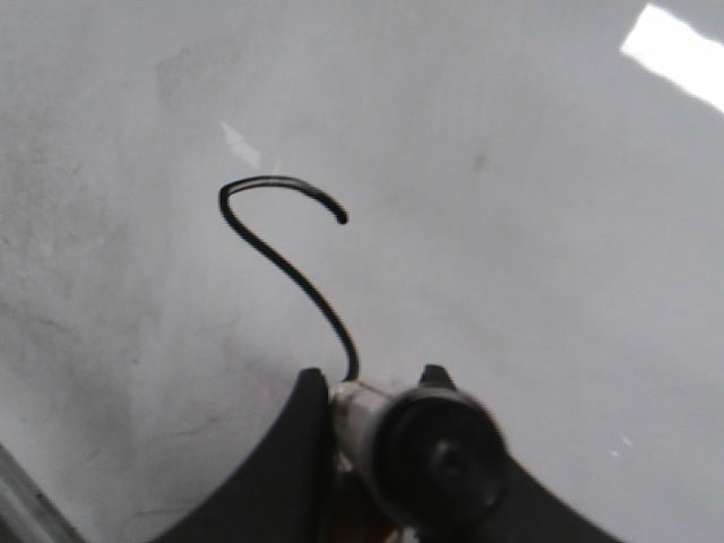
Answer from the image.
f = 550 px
the depth at the point at (417, 40)? -> Approximately 18.1 cm
Determine whether the point at (70, 96) is positioned at a distance of less than 10 cm from the camera. Reply YES or NO. -> NO
Depth reading at the point at (147, 428)? -> Approximately 20.5 cm
So how far away from us is the point at (32, 218) in this picture? -> Approximately 22.1 cm
Tell me the distance between the camera and the point at (240, 259). -> Approximately 19.7 cm
